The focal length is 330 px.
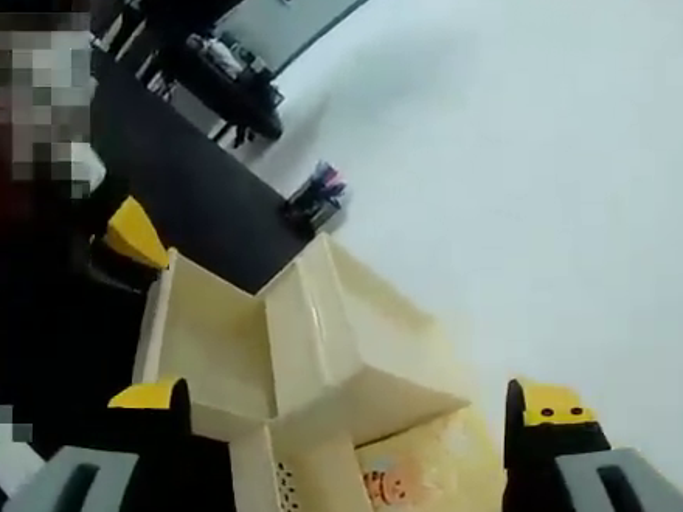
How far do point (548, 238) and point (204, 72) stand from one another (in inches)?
48.36

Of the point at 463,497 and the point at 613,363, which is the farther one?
the point at 613,363

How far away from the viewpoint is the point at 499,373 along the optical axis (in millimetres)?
330

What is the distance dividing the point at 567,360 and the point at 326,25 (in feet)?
8.302

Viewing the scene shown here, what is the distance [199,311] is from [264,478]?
155mm

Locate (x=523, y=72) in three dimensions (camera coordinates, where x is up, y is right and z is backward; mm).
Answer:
(381, 382, -533)

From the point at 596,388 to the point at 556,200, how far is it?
25.4 centimetres

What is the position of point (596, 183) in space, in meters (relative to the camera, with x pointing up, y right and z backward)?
(0.091, 0.343, -0.337)

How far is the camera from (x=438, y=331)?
15.52 inches

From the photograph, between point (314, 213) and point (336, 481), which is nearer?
point (336, 481)

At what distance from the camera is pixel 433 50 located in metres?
0.835

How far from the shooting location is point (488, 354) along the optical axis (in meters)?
0.351

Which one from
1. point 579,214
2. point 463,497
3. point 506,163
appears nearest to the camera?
point 463,497

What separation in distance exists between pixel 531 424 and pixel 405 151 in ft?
2.158

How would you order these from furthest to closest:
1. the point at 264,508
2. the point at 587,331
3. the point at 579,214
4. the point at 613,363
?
the point at 579,214 > the point at 587,331 > the point at 613,363 > the point at 264,508

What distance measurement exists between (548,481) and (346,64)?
4.943ft

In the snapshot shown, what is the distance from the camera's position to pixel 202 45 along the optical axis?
0.963 meters

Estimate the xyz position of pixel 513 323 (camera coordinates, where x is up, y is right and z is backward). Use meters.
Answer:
(-0.083, 0.202, -0.348)

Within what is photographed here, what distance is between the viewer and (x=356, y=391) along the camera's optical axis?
197 millimetres

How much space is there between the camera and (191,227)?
38.7 centimetres

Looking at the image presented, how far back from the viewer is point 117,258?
181mm

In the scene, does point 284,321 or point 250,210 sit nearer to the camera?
point 284,321

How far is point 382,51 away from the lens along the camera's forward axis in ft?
3.572
